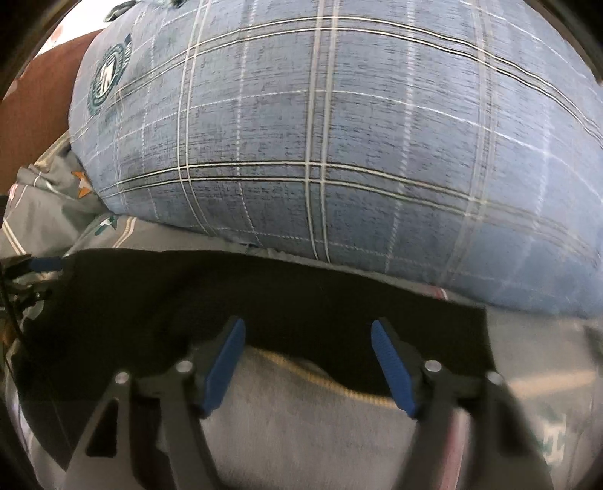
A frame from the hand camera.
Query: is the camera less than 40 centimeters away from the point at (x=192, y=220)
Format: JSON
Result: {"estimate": true}
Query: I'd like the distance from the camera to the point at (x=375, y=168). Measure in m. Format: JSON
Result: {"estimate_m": 0.187}
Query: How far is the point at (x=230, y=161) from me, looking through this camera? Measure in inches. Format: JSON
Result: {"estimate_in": 8.5}
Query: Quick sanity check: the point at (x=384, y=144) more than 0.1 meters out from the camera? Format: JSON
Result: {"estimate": true}
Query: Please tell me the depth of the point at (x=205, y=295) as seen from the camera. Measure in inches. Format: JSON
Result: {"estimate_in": 7.2}
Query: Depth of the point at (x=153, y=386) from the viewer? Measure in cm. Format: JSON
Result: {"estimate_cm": 6.1}
